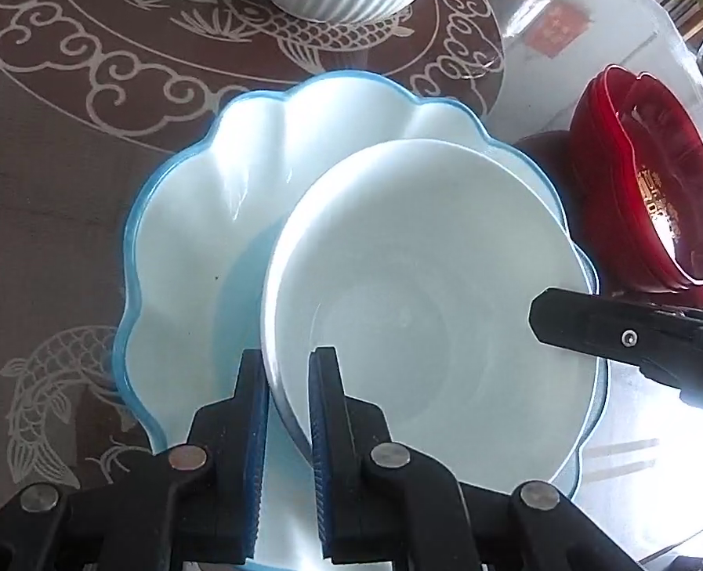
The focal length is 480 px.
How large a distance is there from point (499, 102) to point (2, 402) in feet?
0.98

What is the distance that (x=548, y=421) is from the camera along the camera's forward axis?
0.473 ft

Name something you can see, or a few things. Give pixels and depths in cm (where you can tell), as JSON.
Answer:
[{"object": "blue-edged scalloped plate", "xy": [203, 235], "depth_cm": 14.5}, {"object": "red flower-shaped plate", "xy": [650, 188]}]

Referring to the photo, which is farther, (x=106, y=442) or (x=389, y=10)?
(x=389, y=10)

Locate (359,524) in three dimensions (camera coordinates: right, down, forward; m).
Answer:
(0.002, 0.039, 0.072)

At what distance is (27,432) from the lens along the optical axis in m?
0.13

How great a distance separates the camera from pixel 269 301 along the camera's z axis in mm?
106

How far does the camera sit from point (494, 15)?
0.31 metres

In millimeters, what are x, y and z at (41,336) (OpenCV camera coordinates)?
(-104, 20, 140)

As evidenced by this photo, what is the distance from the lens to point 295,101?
0.15 m

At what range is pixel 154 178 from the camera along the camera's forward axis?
118 millimetres

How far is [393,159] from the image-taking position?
0.14 m

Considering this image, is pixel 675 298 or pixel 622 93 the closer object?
pixel 675 298

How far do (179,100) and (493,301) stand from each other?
0.15 metres

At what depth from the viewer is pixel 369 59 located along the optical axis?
9.38 inches

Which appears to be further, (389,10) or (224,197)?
(389,10)

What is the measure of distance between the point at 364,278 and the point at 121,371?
0.08 m

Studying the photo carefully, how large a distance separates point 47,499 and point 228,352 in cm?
9.6
